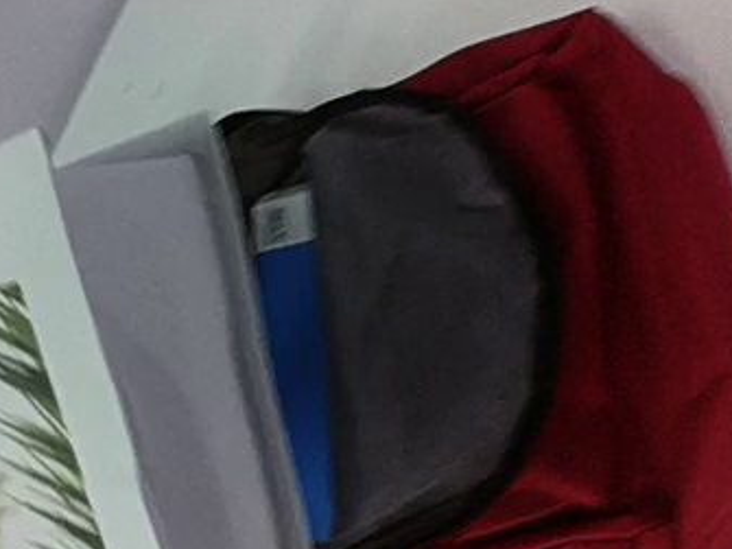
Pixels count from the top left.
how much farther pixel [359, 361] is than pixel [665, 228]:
3.1 in
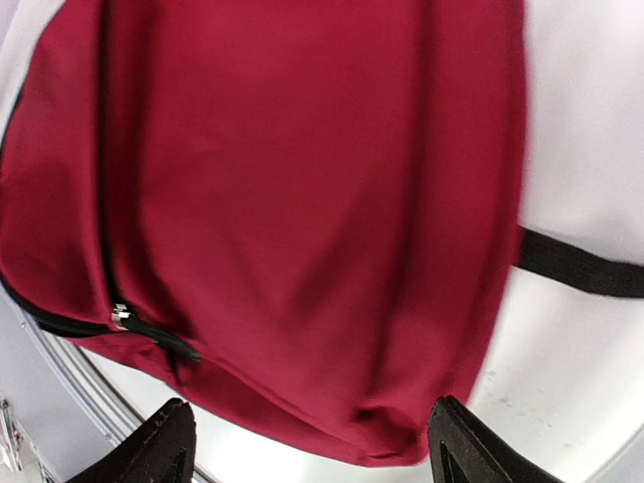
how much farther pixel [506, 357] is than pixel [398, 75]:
1.6 in
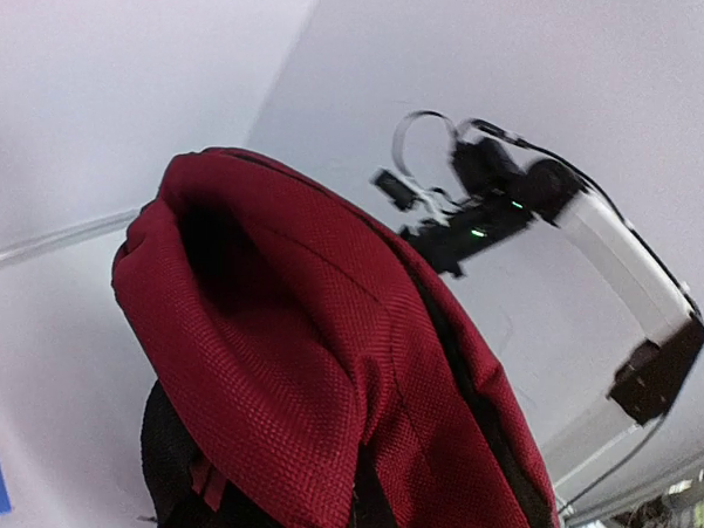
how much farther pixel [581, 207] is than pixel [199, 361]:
11.7 in
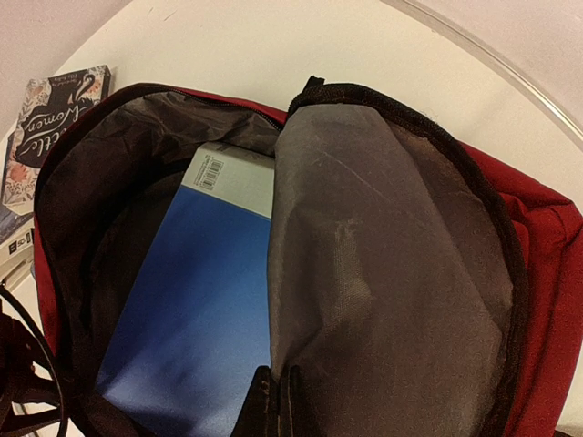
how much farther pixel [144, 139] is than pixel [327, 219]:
3.2 in
